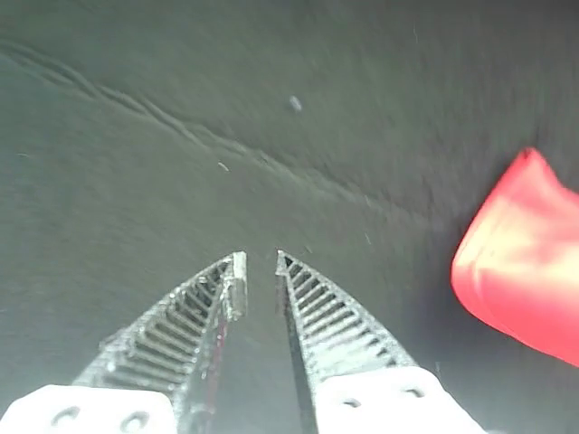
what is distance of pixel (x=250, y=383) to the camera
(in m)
approx. 0.318 meters
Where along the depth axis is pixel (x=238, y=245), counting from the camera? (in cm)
approx. 33.3 centimeters
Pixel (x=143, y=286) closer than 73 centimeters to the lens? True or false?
true
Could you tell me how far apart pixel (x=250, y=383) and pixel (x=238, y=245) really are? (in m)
approx. 0.107 meters
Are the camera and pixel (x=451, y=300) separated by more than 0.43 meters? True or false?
false
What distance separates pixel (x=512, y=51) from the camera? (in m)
approx. 0.296 meters
